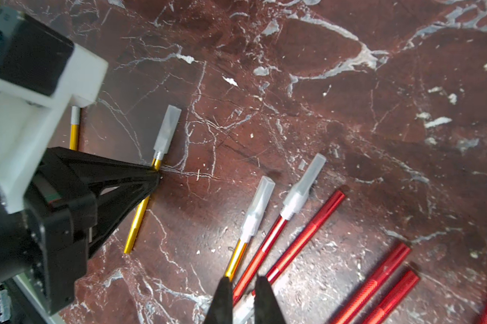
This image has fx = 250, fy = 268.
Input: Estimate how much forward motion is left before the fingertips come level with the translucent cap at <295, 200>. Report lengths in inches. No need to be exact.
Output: Around 3 in.
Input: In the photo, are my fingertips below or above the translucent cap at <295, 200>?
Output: Below.
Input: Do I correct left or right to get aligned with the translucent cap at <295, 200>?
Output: Right.
